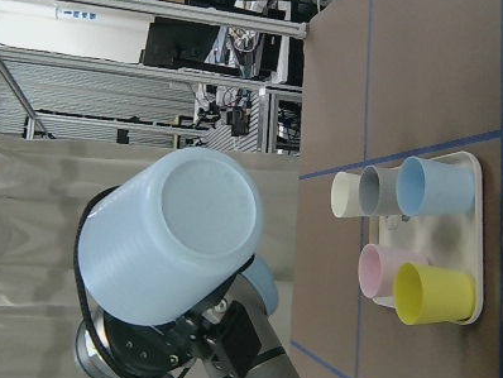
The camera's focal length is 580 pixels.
Q1. Along its longest axis, how long is the light blue cup?
(A) 9.7 cm (B) 1.8 cm (C) 5.5 cm (D) 3.2 cm
A1. A

